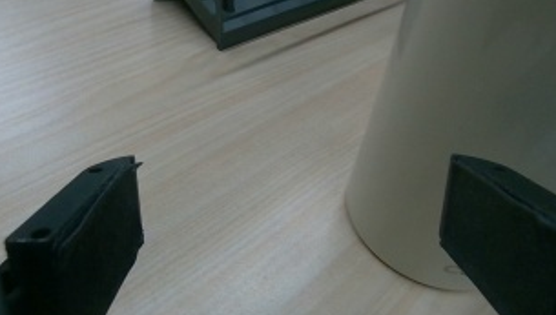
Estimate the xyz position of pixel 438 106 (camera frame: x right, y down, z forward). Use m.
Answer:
(0.047, -0.015, 0.118)

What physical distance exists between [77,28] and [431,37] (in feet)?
0.818

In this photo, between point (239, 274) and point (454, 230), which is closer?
point (454, 230)

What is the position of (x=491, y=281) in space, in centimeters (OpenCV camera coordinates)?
(4.4, 2.6, 8.4)

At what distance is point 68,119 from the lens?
20.7cm

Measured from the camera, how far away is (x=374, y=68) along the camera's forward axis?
0.273 m

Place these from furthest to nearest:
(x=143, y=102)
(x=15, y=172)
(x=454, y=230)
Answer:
(x=143, y=102) → (x=15, y=172) → (x=454, y=230)

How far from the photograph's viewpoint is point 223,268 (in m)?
0.159

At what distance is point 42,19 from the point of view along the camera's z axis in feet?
0.899

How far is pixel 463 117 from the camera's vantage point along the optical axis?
0.374 feet

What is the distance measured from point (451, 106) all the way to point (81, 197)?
0.324 ft

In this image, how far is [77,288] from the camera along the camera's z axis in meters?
0.066

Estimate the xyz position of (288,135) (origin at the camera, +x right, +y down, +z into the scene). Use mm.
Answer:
(6, -12, 217)

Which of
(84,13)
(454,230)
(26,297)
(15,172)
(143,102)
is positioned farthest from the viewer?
(84,13)

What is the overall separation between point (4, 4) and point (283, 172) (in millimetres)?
255

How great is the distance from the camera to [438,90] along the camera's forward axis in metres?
0.116

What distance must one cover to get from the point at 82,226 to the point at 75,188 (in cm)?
1.3

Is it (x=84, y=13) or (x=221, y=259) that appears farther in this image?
(x=84, y=13)

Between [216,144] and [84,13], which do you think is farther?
[84,13]

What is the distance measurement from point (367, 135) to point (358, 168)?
0.016m

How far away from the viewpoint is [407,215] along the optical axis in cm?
14.6

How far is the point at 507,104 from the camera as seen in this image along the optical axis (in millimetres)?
105

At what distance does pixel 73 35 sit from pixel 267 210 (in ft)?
0.628
